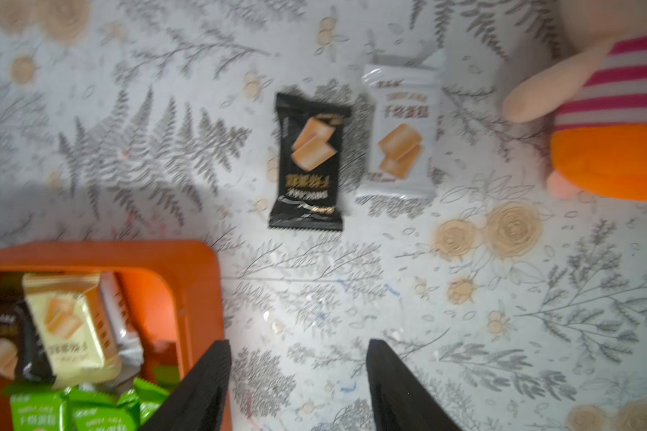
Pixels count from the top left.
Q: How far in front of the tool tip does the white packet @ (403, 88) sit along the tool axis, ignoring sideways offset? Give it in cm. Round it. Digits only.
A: 11
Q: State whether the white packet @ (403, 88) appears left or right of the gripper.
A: right
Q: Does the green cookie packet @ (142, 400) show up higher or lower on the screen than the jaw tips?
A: lower
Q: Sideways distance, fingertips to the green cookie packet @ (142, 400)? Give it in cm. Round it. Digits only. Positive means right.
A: -12
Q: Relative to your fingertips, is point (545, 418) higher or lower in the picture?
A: lower
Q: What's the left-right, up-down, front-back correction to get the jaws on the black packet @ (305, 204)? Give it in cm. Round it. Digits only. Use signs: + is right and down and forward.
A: +0, -2, +9
